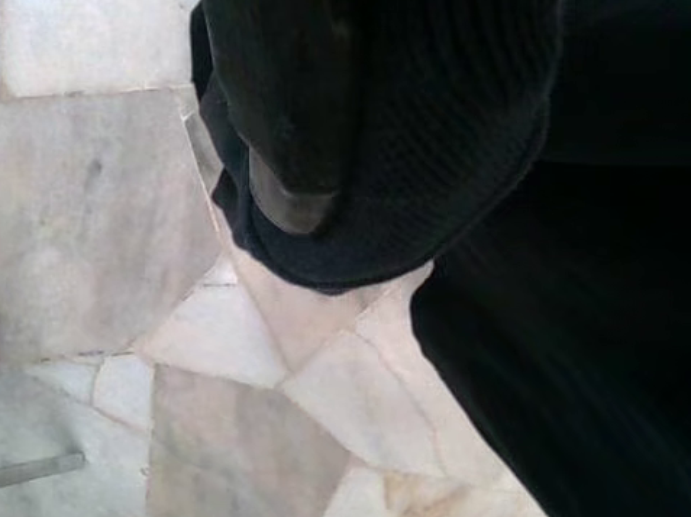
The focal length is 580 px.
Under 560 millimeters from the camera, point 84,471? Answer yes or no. No.
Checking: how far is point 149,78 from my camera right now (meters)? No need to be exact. 0.62 meters.
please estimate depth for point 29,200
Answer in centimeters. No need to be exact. 65 centimeters.
